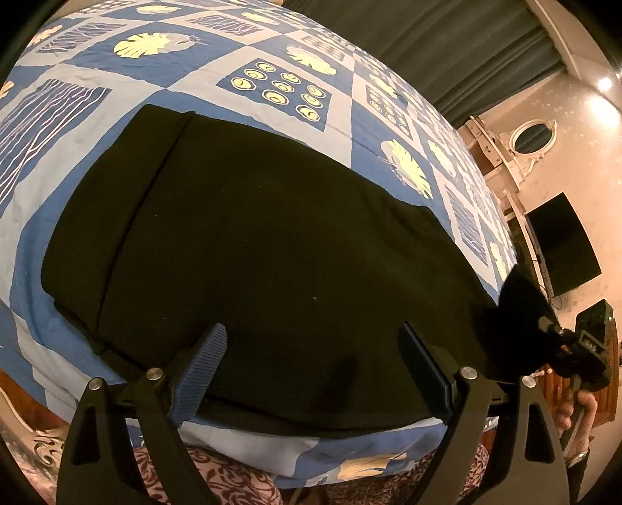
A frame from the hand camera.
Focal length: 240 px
The point at (197, 179) has a depth from the camera of 12 cm.
Measured from the camera, the bed @ (271, 58) is 30 cm away.
The point at (303, 396) lies at roughly 11 cm from the camera.
